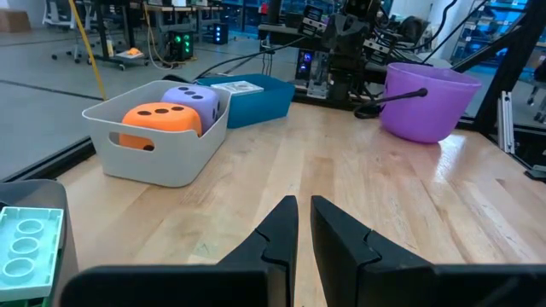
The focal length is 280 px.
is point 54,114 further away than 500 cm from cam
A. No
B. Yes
A. No
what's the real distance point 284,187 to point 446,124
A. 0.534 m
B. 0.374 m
B. 0.374 m
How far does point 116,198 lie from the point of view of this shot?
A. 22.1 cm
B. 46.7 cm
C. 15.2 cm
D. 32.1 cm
D. 32.1 cm
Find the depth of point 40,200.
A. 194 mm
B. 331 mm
A. 194 mm
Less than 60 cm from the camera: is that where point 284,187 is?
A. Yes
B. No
A. Yes
